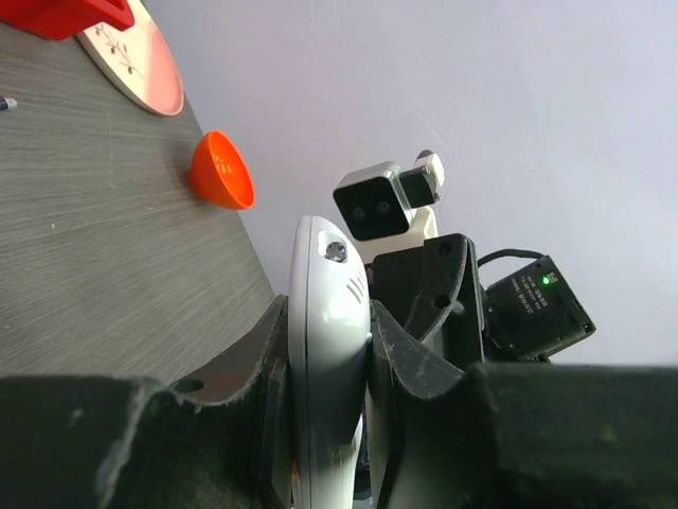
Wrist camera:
The surface at 48,208 has a depth from the camera of 0.31m.
The camera is separated from the surface at 393,373 by 0.08m.
The estimated distance from the surface at 535,409 to the surface at 624,186 is 0.77m.
From the lens, the surface at 38,75 is about 0.36m away.
The surface at 338,194 appears at a camera distance of 0.26m.
For the surface at 535,409 versus the surface at 624,186, closer to the camera is the surface at 535,409.
The surface at 299,77 lies at roughly 0.66m from the camera.
Between the surface at 38,75 and the surface at 338,194, the distance is 0.30m.
